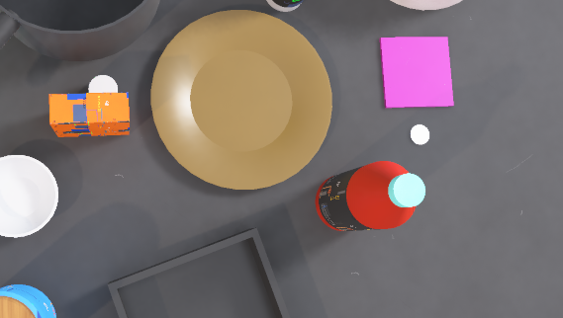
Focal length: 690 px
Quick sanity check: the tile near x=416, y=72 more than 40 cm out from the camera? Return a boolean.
true
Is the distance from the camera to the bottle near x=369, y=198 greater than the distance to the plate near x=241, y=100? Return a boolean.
false
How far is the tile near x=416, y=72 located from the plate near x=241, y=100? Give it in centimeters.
21.8 cm
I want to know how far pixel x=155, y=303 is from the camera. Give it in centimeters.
74.9 cm
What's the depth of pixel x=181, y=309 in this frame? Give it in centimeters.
75.5 cm
